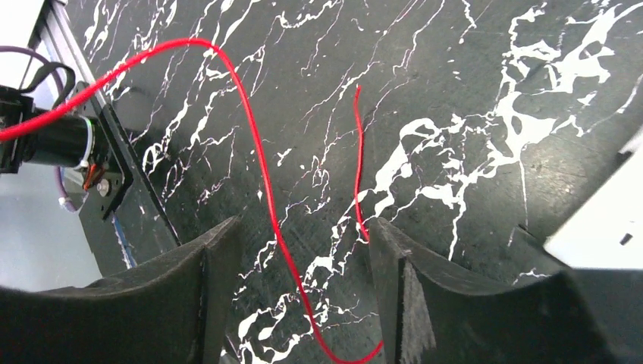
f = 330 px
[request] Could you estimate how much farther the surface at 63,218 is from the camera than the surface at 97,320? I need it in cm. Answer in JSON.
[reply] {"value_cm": 38.9}
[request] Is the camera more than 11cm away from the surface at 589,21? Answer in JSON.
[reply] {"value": true}
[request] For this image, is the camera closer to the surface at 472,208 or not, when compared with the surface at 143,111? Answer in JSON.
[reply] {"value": true}
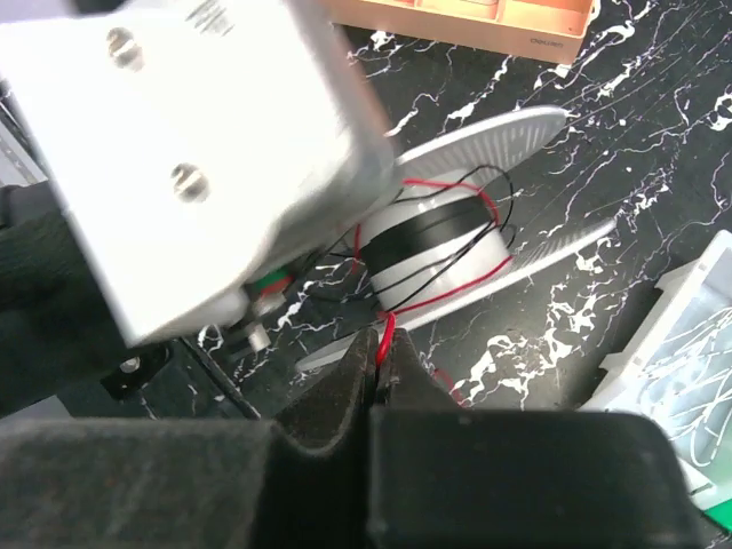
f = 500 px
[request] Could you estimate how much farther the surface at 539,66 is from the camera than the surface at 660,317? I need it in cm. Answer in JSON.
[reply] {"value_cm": 12.8}
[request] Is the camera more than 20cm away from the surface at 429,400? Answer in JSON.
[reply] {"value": false}
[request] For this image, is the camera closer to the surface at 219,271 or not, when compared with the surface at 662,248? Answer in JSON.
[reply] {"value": true}
